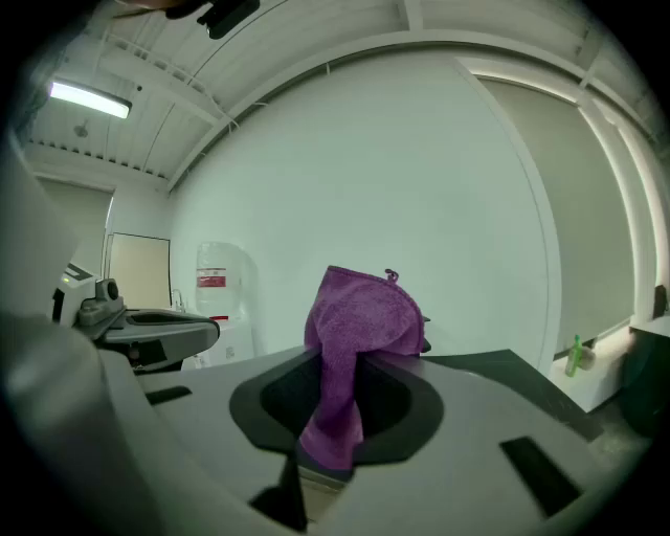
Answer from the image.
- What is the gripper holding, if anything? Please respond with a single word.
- Cloth
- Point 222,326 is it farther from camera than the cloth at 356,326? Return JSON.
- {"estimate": true}
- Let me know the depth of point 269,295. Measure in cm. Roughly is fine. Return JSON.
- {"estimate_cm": 84}
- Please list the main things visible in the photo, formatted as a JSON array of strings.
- ["cloth", "gripper", "large water bottle", "ceiling light", "green bottle", "wall"]
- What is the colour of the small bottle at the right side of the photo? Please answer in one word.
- Green
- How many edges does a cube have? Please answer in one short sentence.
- A cube has twelve edges.
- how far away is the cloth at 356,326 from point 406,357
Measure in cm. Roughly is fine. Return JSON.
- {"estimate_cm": 4}
